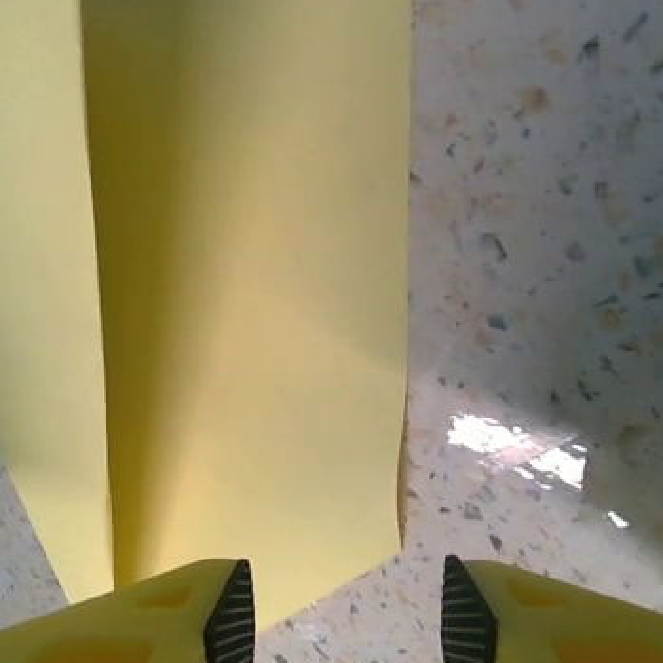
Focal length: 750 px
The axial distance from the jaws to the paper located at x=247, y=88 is 6 centimetres.
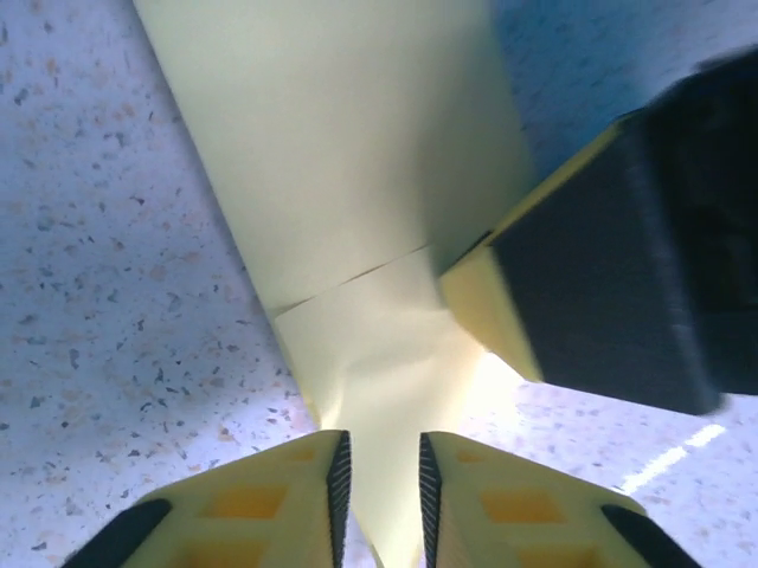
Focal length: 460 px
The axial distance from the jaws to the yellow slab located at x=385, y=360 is 5 centimetres.
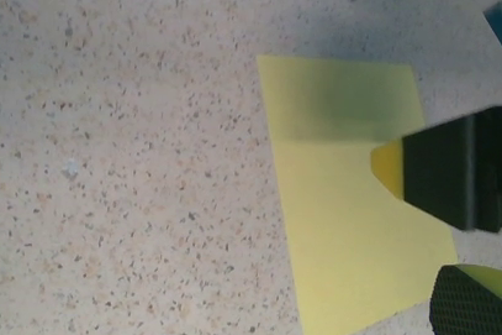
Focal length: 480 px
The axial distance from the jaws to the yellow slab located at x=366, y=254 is 19 centimetres.
